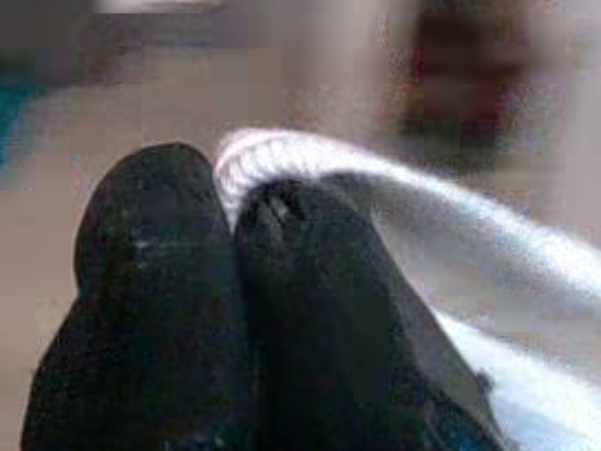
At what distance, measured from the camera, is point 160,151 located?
0.09 m

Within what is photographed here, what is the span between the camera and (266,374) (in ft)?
0.24

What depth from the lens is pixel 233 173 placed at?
97mm

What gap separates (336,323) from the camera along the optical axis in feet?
0.23

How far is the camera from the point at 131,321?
0.211ft

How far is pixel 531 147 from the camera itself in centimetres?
69.5

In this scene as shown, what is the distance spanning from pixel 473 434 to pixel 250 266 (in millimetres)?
23

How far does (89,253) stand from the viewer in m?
0.07

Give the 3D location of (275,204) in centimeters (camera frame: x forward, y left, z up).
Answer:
(8.5, 0.2, 0.2)

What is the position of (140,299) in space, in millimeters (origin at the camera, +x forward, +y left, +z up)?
(66, 12, -5)

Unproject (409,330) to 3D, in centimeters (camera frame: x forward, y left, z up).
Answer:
(7.0, -0.8, -0.8)

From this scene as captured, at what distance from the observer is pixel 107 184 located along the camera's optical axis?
0.09 m

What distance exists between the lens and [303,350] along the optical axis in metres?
0.07
